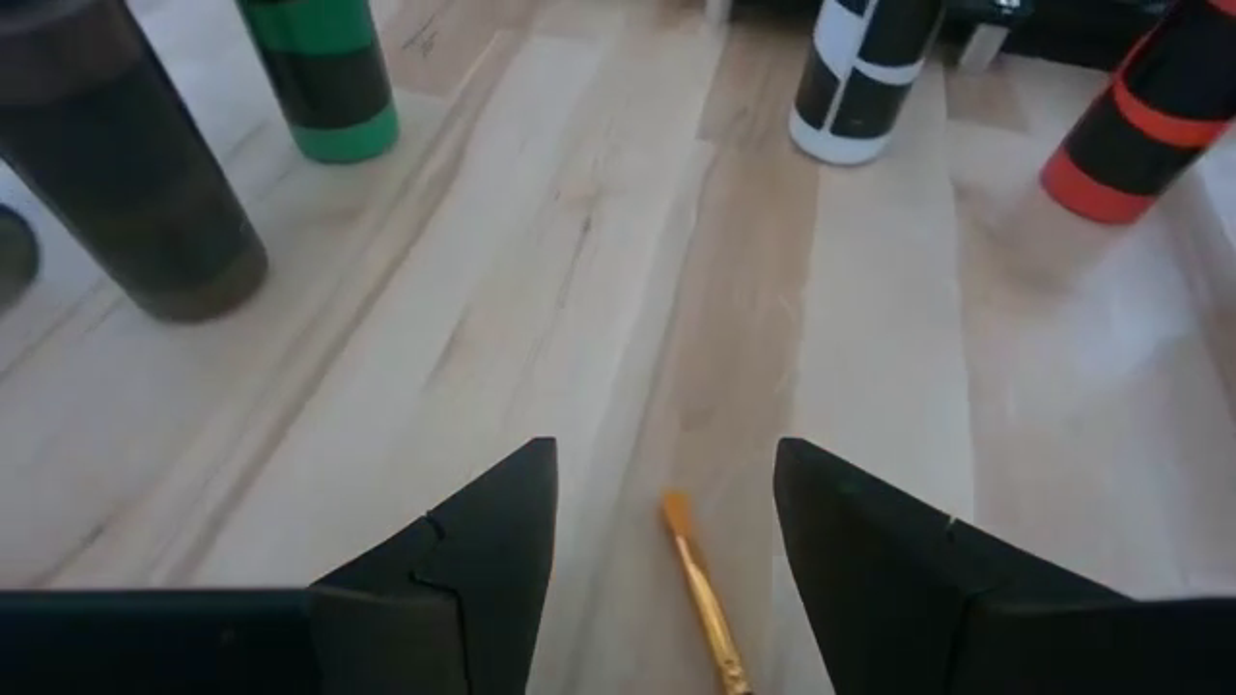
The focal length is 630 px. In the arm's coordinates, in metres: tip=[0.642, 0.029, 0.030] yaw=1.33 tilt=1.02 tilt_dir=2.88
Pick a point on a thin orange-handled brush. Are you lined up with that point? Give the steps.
Thin orange-handled brush: pixel (676, 504)
Where the gripper would land if lowered vertically: (665, 532)
Offset right in the picture ≈ 0.004 m
Offset up in the picture ≈ 0.006 m
Picture right, in the arm's axes = (cos(yaw), sin(yaw)) = (cos(1.33), sin(1.33)) = (0.238, 0.971)
Picture up, in the arm's axes = (-sin(yaw), cos(yaw)) = (-0.971, 0.238)
Move = offset right * picture right + offset up * picture up = 0.004 * (0.238, 0.971) + 0.006 * (-0.971, 0.238) = (-0.005, 0.005) m
New position = tip + move = (0.642, 0.029) + (-0.005, 0.005) = (0.637, 0.034) m
Distance to move = sqrt((-0.005)^2 + 0.005^2) = 0.007 m
Lined up (within 0.02 m)? 0.007 < 0.02, so yes
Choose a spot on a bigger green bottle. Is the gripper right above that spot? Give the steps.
Bigger green bottle: pixel (315, 37)
Where the gripper would land if lowered vertically: (665, 532)
Offset right in the picture ≈ -0.093 m
Offset up in the picture ≈ 0.117 m
Picture right, in the arm's axes = (cos(yaw), sin(yaw)) = (cos(1.33), sin(1.33)) = (0.238, 0.971)
Picture up, in the arm's axes = (-sin(yaw), cos(yaw)) = (-0.971, 0.238)
Move = offset right * picture right + offset up * picture up = -0.093 * (0.238, 0.971) + 0.117 * (-0.971, 0.238) = (-0.136, -0.062) m
New position = tip + move = (0.642, 0.029) + (-0.136, -0.062) = (0.506, -0.033) m
Distance to move = sqrt((-0.136)^2 + (-0.062)^2) = 0.149 m
Lined up (within 0.02 m)? 0.149 >= 0.02, so no
